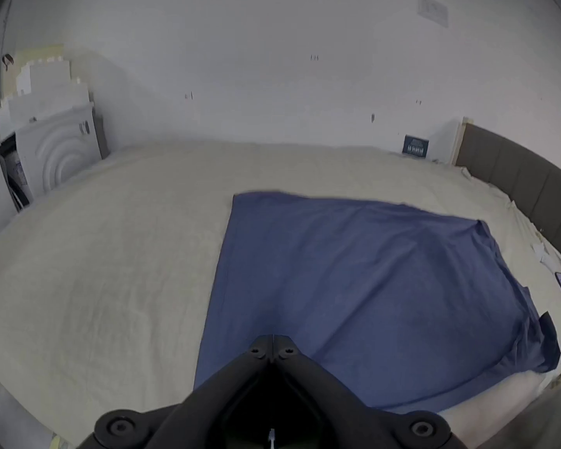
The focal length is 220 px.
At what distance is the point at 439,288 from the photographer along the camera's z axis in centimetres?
30.7

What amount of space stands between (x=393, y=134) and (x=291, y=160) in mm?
743

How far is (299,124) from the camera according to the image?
1.089 m

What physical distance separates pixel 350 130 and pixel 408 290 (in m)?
1.021

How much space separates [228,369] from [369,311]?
0.253 m

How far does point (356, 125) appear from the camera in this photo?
1082 millimetres

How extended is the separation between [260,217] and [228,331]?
0.793 ft

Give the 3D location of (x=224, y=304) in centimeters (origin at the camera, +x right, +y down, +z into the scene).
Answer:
(-7.4, 10.4, 26.8)

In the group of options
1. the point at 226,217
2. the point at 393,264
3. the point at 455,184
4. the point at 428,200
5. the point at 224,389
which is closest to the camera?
the point at 224,389

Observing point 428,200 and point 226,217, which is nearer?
point 226,217

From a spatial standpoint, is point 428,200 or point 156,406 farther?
point 428,200

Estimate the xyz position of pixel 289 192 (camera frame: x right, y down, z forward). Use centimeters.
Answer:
(2.3, -7.9, 54.0)

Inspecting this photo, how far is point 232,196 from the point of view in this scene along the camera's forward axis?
1.680 feet

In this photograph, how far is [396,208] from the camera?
1.616 feet

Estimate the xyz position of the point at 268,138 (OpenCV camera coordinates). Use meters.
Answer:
(-0.060, -0.461, 1.131)

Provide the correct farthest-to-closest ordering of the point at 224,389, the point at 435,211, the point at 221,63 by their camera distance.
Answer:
1. the point at 221,63
2. the point at 435,211
3. the point at 224,389

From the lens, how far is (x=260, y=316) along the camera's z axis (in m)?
0.258

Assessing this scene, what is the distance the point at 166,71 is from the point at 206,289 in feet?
4.010

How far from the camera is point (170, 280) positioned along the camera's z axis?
0.294 metres

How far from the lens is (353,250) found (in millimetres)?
373

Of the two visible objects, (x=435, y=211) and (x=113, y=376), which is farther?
(x=435, y=211)

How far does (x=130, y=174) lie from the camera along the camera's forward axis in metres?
0.651

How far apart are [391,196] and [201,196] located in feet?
1.670
